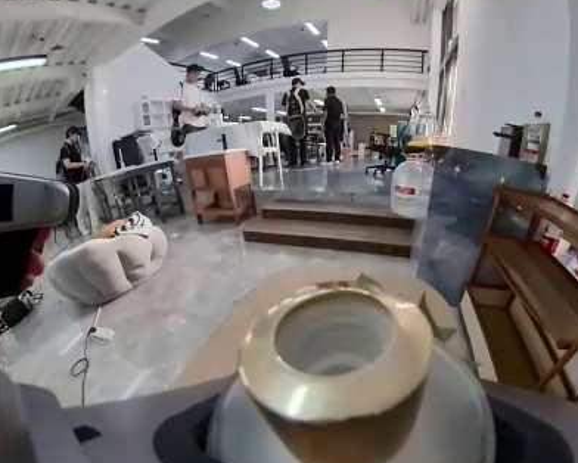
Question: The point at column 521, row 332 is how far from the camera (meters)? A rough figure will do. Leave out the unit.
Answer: 0.60

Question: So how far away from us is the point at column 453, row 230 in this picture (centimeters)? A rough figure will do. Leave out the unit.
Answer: 82

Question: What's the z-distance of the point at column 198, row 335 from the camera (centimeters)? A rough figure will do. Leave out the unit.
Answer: 112

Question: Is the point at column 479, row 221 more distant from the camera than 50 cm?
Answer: yes

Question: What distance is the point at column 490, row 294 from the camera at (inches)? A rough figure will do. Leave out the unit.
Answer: 31

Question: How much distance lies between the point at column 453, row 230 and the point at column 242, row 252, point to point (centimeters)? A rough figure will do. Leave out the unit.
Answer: 159

